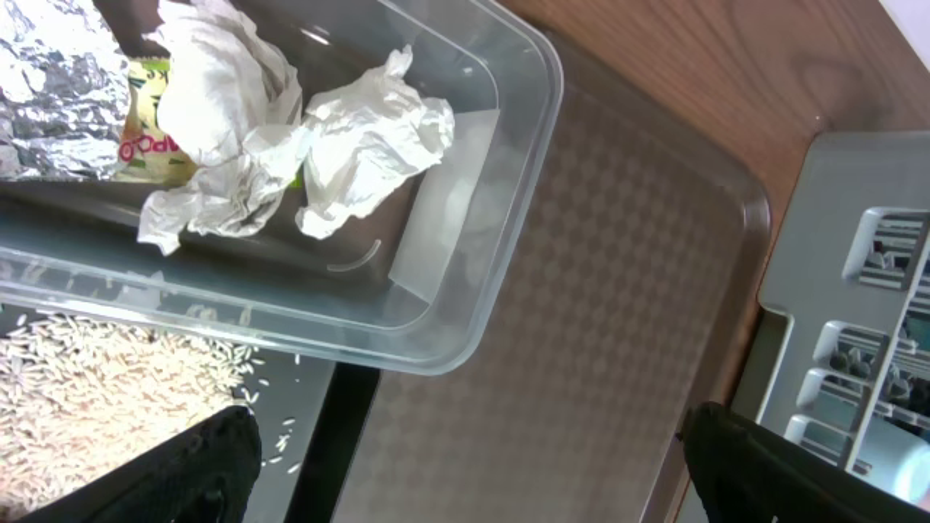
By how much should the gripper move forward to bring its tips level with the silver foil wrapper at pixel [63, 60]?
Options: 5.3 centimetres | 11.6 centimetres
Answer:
11.6 centimetres
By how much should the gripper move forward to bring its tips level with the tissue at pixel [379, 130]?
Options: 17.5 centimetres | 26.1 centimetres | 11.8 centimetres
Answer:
11.8 centimetres
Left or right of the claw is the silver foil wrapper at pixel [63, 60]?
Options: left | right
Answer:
left
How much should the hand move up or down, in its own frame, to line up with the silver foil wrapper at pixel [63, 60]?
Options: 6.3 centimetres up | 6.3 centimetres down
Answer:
6.3 centimetres up
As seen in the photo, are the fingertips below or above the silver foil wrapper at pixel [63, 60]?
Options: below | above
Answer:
below
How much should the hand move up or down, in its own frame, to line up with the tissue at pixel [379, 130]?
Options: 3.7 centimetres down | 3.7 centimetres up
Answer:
3.7 centimetres up
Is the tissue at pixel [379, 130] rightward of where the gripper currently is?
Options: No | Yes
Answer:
No
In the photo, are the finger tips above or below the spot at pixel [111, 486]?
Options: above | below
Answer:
above
